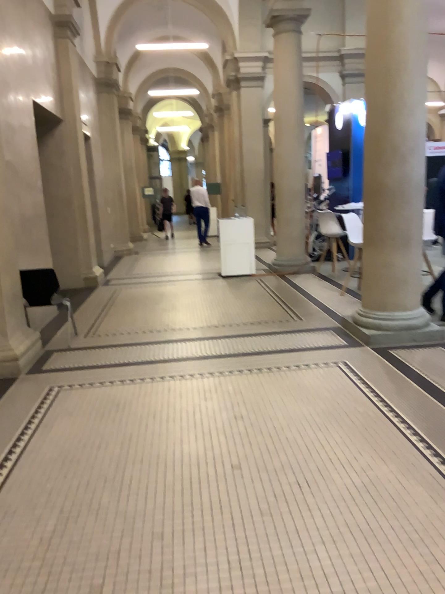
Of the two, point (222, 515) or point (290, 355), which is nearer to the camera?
point (222, 515)

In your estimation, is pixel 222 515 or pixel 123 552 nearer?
pixel 123 552

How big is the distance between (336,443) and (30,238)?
343 centimetres

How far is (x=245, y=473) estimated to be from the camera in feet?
8.52

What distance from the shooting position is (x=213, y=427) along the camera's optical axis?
3137 millimetres

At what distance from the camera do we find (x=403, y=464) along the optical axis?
259 centimetres

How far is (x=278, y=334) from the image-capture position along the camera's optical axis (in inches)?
193

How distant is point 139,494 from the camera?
2459mm

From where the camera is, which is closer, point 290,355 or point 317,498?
point 317,498

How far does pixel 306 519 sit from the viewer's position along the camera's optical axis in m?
2.20

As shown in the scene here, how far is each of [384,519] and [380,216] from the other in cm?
292

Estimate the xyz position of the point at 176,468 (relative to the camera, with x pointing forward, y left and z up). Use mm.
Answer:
(2674, 246, -965)

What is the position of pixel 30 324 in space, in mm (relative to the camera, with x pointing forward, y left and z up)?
(4617, 1791, -321)

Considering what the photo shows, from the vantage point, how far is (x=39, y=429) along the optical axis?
3223mm

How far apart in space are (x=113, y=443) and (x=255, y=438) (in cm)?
85

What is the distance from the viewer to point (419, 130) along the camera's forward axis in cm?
426

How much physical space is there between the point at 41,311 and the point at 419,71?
404 centimetres

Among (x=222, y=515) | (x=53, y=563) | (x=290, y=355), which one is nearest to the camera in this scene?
(x=53, y=563)

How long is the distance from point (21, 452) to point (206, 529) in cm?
136

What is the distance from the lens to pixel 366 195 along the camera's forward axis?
4.47 metres

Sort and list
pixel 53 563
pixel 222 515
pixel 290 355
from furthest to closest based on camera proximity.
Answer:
1. pixel 290 355
2. pixel 222 515
3. pixel 53 563

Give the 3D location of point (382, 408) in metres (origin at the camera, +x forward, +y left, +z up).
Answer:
(3.25, -1.06, -0.78)

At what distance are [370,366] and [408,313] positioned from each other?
2.73 ft
